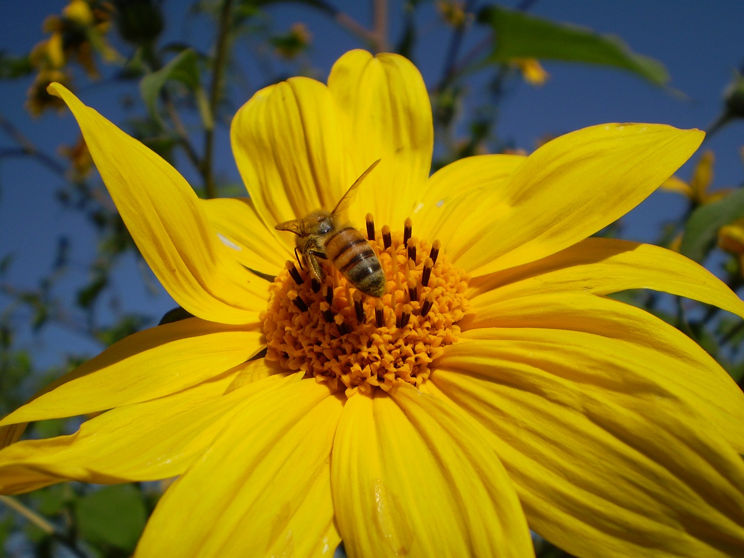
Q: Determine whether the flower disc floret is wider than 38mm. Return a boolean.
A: false
